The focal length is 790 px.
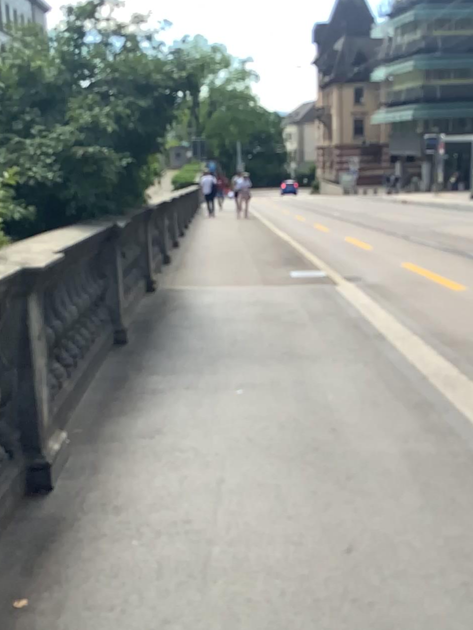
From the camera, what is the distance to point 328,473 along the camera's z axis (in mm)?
3716

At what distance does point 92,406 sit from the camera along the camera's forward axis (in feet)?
15.8

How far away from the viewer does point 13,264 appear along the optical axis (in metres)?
3.40

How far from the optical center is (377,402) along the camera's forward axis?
471 centimetres

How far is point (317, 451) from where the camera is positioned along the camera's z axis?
4.00 metres

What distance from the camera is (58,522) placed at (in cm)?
327

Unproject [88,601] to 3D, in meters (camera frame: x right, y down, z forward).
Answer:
(-0.49, 0.96, 2.66)

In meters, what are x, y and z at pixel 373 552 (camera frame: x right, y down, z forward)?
(0.51, 0.89, 2.96)

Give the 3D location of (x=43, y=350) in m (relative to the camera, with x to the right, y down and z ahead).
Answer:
(-0.92, 0.17, 3.80)

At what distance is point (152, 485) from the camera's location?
3.62 meters

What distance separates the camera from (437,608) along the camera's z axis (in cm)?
258

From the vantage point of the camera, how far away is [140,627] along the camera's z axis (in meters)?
2.50
